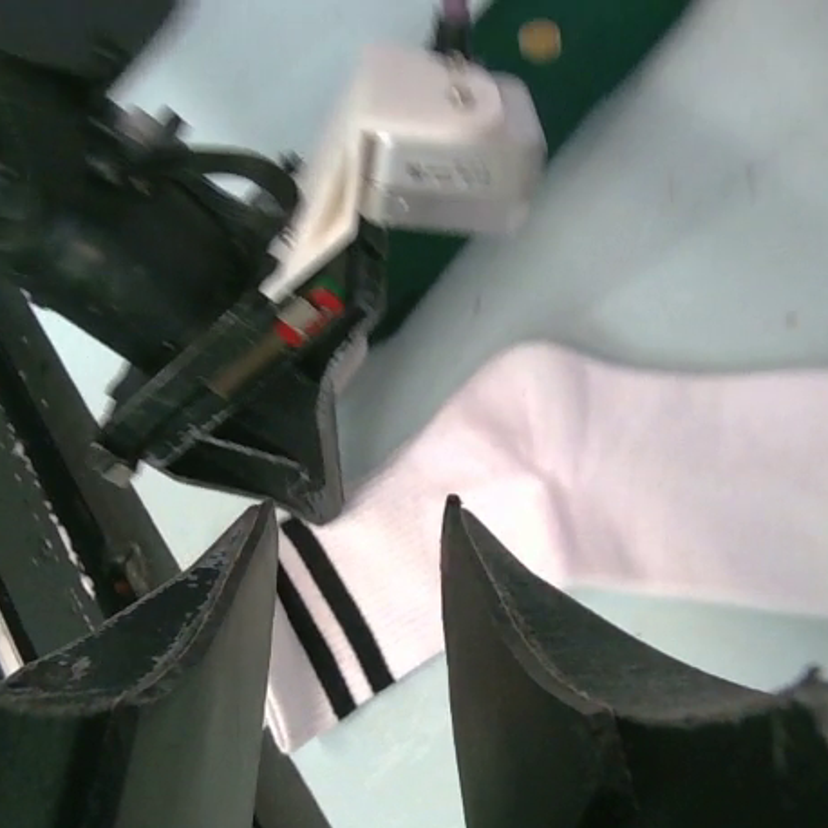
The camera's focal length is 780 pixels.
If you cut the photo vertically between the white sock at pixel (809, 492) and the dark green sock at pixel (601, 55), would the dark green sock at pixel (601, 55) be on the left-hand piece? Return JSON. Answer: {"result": "yes"}
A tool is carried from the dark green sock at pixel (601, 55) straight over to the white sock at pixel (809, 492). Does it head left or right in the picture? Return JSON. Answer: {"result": "right"}
